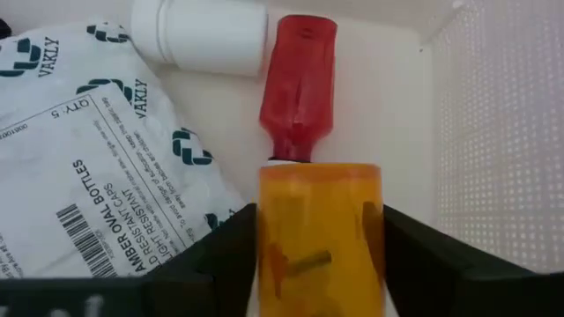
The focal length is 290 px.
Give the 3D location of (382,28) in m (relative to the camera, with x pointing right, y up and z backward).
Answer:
(0.067, 0.091, -0.194)

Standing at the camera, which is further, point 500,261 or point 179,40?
point 179,40

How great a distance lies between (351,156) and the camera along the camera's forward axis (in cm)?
17.3

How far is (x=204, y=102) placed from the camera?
0.173 meters

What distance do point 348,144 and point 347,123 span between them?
1.4cm

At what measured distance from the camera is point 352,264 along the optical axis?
0.081m

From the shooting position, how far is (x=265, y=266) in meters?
0.086

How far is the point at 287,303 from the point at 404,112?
0.469ft

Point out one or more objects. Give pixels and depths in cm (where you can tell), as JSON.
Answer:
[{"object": "orange vial", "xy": [319, 238], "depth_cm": 8.1}, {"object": "white bottle", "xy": [198, 34], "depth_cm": 15.1}, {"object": "red bottle", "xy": [298, 88]}]

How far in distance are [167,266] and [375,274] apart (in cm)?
5.8

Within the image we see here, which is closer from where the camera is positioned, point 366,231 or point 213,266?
point 213,266

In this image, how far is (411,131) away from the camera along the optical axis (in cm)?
17.6

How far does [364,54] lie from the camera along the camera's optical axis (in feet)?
0.620

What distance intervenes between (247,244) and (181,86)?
12.6cm

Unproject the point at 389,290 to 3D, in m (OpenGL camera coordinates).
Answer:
(0.033, -0.040, -0.089)

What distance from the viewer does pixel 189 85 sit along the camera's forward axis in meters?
0.175

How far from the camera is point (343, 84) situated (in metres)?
0.183

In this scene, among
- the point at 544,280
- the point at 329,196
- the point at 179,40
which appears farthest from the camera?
the point at 179,40
